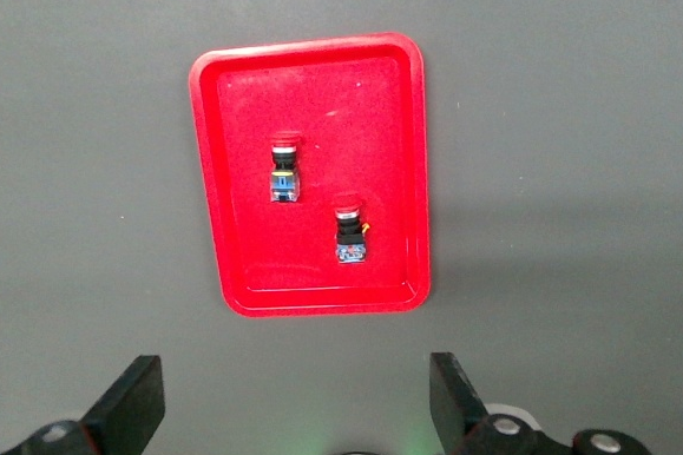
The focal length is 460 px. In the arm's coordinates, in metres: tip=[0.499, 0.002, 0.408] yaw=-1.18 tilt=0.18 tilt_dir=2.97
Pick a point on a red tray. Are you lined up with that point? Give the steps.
Red tray: at (323, 101)
Where the gripper would land: (351, 181)
Error right in the image ≈ -0.032 m
Error up in the image ≈ 0.096 m
Image right, in the arm's axes = (cos(yaw), sin(yaw)) = (cos(-1.18), sin(-1.18)) = (0.381, -0.925)
Image up, in the arm's axes = (-sin(yaw), cos(yaw)) = (0.925, 0.381)
Move = error right * image right + error up * image up = -0.032 * (0.381, -0.925) + 0.096 * (0.925, 0.381) = (0.077, 0.066) m
New position = tip + move = (0.499, 0.002) + (0.077, 0.066) = (0.576, 0.068) m
Distance to move = sqrt(0.077^2 + 0.066^2) = 0.101 m
Lined up (within 0.02 m)? 0.101 >= 0.02, so no
